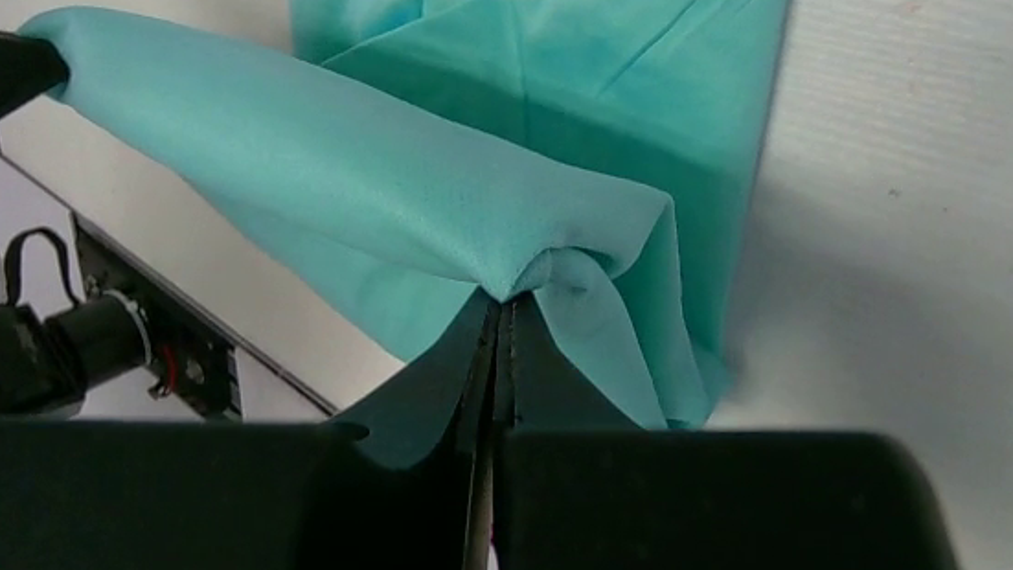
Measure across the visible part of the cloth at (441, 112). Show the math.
Real span ≈ 23.8 cm
Opposite edges: (57, 47), (754, 166)
Span in the image = √((754 − 57)² + (166 − 47)²) = 707 px
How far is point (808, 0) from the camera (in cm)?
20.6
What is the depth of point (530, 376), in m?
0.09
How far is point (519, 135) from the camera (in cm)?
27.6
